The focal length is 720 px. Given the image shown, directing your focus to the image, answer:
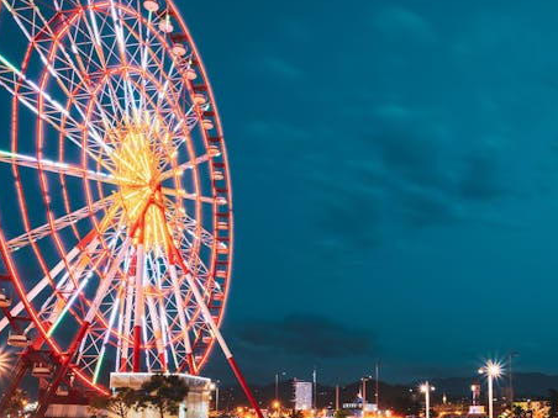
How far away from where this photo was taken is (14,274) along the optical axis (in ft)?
104

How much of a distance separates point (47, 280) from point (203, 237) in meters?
13.5

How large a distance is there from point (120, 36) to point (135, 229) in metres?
10.4

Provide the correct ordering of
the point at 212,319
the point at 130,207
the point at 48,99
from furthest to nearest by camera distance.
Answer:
the point at 212,319, the point at 130,207, the point at 48,99

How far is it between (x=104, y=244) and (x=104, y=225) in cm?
111

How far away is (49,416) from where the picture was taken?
45.9 meters

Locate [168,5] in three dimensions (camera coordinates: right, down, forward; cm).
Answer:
(-658, -1216, 4339)

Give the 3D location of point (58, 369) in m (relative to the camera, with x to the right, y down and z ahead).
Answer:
(-11.75, 8.57, 39.29)

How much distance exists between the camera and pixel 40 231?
112 feet

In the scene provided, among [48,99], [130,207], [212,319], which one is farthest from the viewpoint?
[212,319]

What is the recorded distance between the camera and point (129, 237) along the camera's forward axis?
39843mm

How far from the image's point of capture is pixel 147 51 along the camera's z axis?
134ft

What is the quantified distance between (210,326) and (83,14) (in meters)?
21.0

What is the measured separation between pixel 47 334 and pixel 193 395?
1263 centimetres

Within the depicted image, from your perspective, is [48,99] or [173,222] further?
[173,222]

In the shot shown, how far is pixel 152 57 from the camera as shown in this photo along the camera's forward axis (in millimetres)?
41359

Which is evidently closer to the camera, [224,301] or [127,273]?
[127,273]

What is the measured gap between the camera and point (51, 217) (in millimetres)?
34156

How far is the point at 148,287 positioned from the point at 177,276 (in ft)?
6.42

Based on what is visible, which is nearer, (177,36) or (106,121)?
(106,121)

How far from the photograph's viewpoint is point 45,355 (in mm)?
40942

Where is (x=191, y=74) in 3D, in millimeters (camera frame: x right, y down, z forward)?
(-5499, -8523, 46007)

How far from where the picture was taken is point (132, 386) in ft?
135
